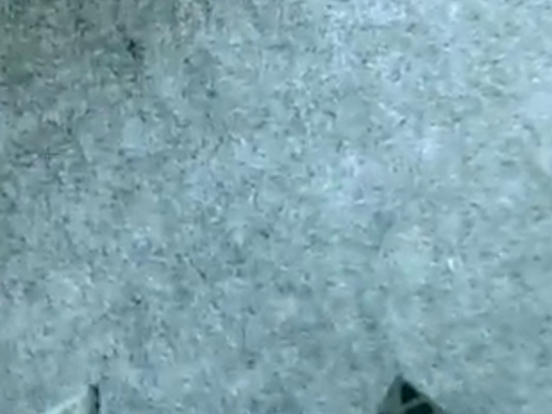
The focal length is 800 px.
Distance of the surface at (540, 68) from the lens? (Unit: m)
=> 0.180 metres.
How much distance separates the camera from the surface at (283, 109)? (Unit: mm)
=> 180 millimetres.
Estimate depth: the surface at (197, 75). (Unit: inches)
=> 7.2 inches.
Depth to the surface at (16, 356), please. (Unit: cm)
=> 16.5 centimetres.
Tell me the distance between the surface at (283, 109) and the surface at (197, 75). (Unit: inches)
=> 0.8 inches.
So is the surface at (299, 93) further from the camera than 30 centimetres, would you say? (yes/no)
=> No.
